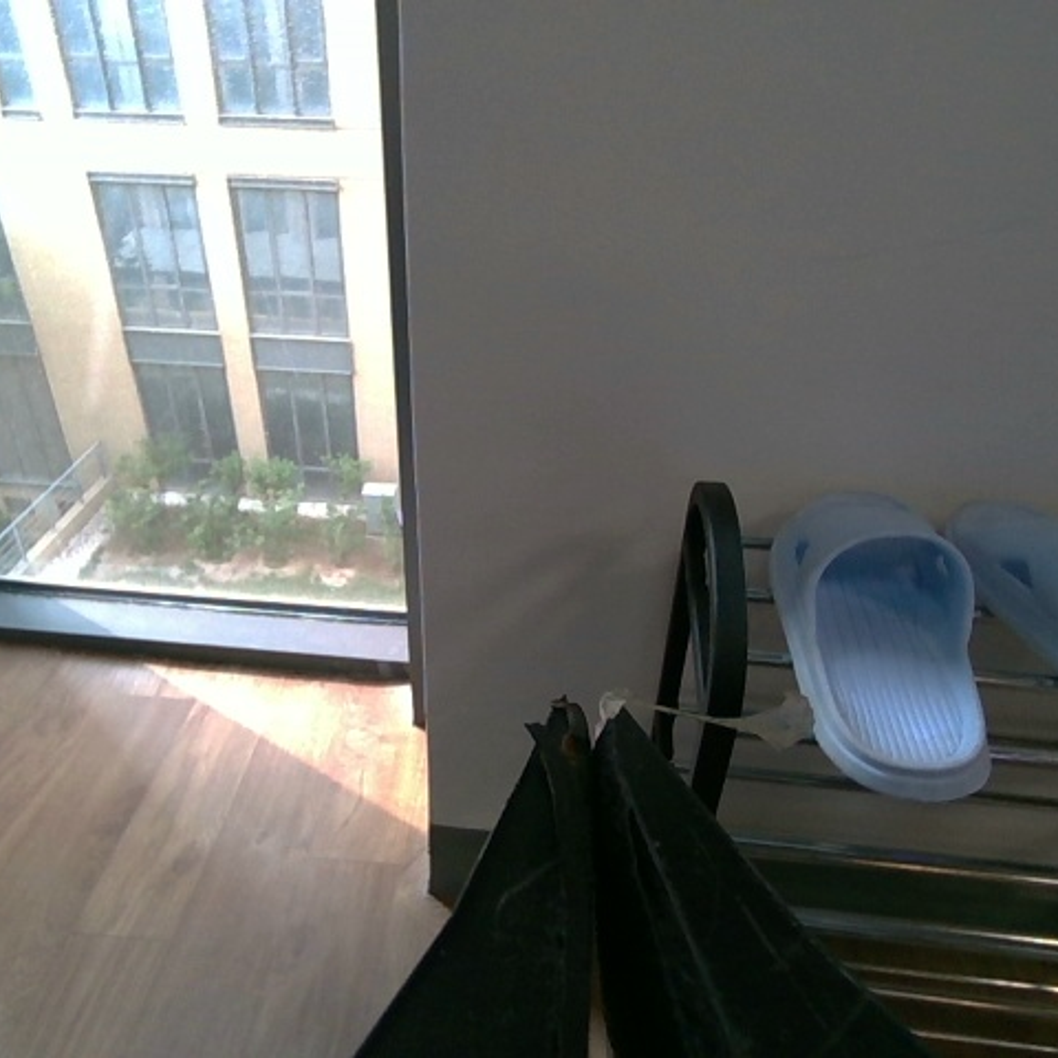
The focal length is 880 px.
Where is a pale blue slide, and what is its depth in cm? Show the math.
Pixel: (873, 594)
Edge pixels: (792, 656), (967, 640)
Span in pixels = √((967 - 792)² + (656 - 640)²) = 176 px
Real span ≈ 9.3 cm
Distance = focal length × real span / span in pixels = 880 × 9.3 / 176 = 46.5 cm
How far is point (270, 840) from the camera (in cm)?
93.2
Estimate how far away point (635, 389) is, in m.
0.538
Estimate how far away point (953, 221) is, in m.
0.468
